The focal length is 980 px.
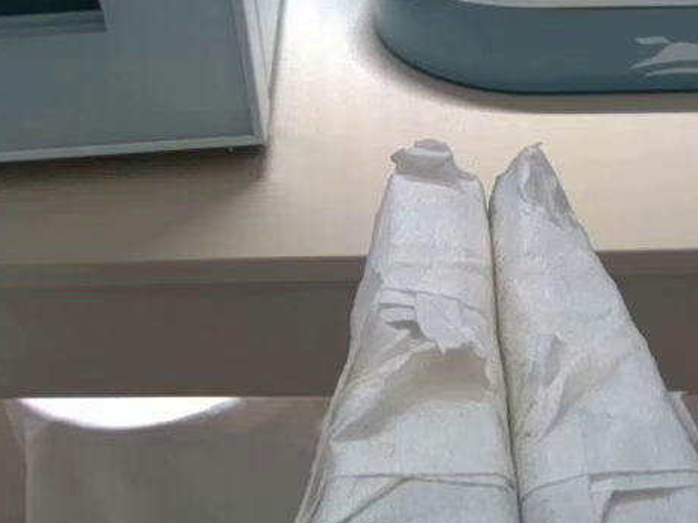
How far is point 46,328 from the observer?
19.06 inches

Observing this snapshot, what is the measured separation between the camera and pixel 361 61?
1.873 feet

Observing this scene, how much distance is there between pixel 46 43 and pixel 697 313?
32.4 centimetres

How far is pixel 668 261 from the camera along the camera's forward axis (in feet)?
1.42

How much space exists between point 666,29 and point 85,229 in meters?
0.30

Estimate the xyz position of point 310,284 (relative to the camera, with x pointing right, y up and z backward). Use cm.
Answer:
(-1.7, -1.0, -45.3)

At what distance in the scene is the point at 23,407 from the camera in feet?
2.44

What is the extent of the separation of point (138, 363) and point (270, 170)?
0.12 meters

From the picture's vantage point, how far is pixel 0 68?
466 mm

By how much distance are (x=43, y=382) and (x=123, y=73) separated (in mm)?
166

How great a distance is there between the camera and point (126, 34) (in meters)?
0.45

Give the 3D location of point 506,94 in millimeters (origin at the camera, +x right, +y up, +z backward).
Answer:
(86, 91, -535)

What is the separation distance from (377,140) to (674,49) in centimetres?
16.2

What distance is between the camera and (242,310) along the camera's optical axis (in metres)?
0.47

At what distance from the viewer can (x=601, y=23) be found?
1.645ft

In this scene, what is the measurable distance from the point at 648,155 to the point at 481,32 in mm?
110

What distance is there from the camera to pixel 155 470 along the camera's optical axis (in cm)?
72.9

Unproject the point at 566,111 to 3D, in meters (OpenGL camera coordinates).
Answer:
(0.115, 0.079, -0.517)
